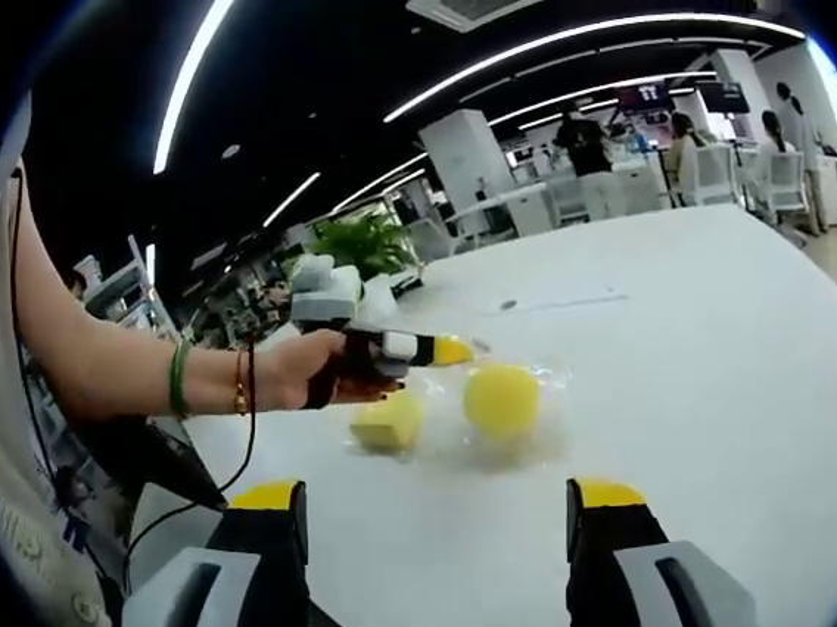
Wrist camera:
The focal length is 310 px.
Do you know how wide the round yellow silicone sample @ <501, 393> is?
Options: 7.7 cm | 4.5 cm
7.7 cm
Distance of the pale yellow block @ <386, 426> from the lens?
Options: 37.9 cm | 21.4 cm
37.9 cm
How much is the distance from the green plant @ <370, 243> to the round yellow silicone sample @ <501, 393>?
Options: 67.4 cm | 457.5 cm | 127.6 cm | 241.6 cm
67.4 cm
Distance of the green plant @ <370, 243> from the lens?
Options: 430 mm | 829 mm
829 mm
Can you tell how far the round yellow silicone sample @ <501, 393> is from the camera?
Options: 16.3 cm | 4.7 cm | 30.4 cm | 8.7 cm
30.4 cm
